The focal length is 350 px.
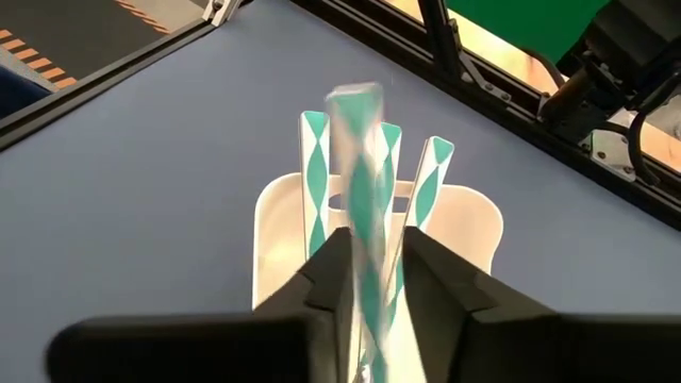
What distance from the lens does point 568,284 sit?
0.280m

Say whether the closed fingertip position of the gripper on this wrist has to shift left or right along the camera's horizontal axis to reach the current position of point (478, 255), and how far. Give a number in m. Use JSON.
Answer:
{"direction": "right", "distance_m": 0.068}

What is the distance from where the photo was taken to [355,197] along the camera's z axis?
0.095m

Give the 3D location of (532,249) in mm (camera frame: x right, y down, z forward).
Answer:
(164, 52, 291)

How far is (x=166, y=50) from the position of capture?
306 millimetres

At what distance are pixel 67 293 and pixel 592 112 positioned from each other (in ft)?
1.447

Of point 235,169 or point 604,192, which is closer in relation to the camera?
point 235,169

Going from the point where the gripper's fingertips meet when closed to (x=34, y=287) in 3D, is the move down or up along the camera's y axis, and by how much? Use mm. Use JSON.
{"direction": "down", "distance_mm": 36}

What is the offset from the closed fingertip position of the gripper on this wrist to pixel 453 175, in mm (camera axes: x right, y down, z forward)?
(94, -31, 204)

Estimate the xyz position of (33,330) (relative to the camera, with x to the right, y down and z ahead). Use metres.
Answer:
(-0.156, 0.073, 0.176)

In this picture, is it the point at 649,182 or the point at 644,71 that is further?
the point at 649,182

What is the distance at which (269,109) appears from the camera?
301mm

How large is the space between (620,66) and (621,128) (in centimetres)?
8.2

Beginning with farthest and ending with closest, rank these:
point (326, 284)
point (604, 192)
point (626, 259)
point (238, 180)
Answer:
point (604, 192)
point (626, 259)
point (238, 180)
point (326, 284)

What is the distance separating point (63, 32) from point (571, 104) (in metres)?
1.717

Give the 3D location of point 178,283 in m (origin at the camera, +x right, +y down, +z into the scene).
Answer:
(-0.096, 0.057, 0.207)

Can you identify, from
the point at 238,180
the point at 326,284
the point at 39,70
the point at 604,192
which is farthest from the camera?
the point at 39,70

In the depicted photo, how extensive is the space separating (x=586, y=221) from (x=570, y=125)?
0.098 metres

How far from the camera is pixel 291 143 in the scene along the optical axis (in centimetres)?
28.6

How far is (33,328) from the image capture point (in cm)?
17.7

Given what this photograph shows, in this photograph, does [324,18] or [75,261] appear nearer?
[75,261]

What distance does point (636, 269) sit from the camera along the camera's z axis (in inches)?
12.18

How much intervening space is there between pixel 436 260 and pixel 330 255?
0.082 ft

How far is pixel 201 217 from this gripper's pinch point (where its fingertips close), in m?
0.160

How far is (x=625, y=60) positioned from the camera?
29.2cm

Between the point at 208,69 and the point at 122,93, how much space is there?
0.236ft

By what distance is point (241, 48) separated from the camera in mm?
333
